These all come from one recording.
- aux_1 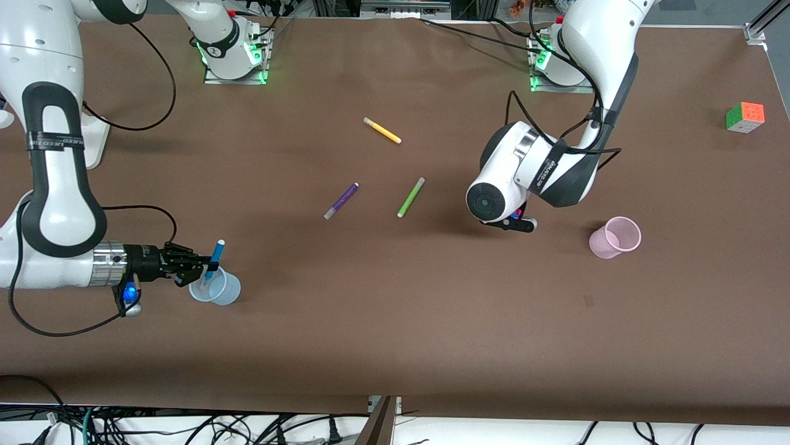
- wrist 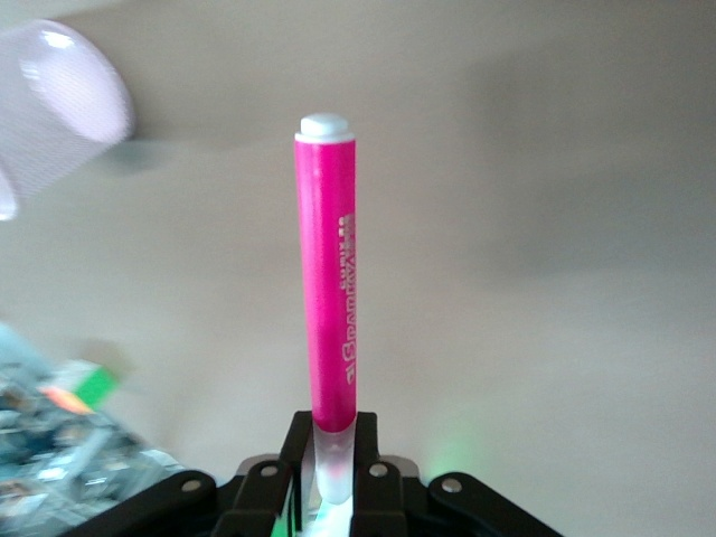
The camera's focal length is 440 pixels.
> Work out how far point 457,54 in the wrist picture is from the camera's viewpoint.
Approximately 19.1 cm.
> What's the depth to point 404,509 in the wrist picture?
Approximately 10.4 cm.
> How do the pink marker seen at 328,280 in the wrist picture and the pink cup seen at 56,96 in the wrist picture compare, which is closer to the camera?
The pink marker.
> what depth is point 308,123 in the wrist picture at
Approximately 10.0 cm.
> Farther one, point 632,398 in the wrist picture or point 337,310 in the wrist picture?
Point 632,398 in the wrist picture.
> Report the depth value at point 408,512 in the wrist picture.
Approximately 10.7 cm.
